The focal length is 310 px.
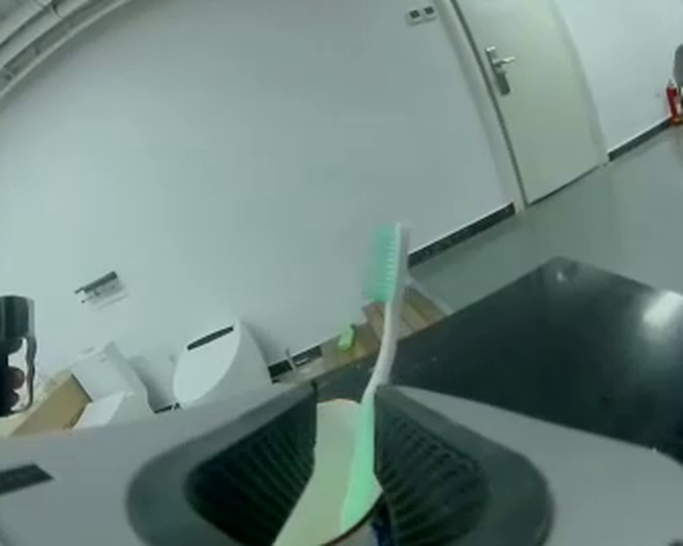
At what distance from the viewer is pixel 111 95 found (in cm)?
139.7

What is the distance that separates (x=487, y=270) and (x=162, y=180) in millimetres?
1900

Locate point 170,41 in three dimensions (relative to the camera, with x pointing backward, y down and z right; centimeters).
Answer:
(-136.3, -131.9, -101.8)

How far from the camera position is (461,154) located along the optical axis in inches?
72.14

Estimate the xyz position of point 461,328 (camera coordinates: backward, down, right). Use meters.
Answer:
(-0.308, 0.059, 0.123)

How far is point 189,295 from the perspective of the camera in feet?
5.964

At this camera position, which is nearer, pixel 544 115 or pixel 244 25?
pixel 244 25

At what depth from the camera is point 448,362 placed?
0.274 m

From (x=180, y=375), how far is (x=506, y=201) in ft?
7.544

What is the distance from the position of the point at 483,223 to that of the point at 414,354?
196.5 centimetres

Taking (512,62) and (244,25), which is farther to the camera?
(512,62)

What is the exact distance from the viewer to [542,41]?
167.1cm

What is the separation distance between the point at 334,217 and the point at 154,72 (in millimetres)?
1398

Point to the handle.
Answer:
(365,457)

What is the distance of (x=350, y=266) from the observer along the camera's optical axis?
75.98 inches

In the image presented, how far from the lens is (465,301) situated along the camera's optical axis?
1.406m

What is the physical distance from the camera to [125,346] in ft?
6.066
